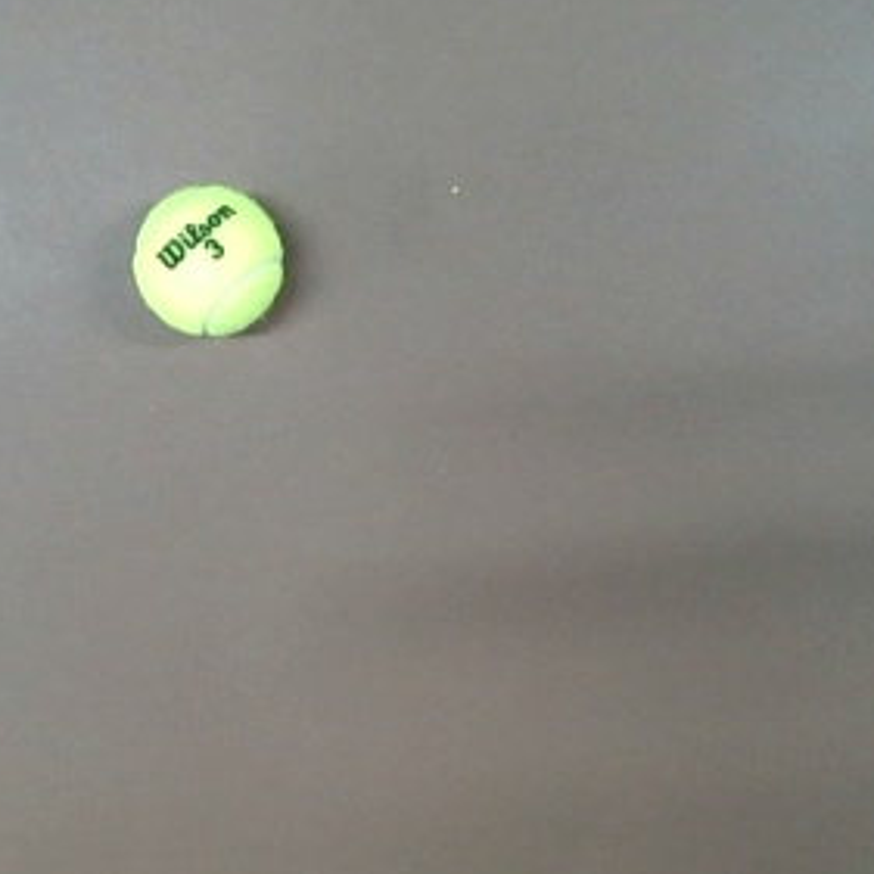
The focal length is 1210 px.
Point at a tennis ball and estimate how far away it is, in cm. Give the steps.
Position in the image: (206, 250)
Endpoints: (135, 261), (281, 261)
Size in pixels = 281 - 135 = 146 px
Actual size ≈ 6.6 cm
Depth = focal length · actual size / size in pixels = 1210 · 6.6 / 146 = 54.7 cm
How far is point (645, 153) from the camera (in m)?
0.582
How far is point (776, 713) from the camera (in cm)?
63.7
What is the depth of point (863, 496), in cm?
61.3
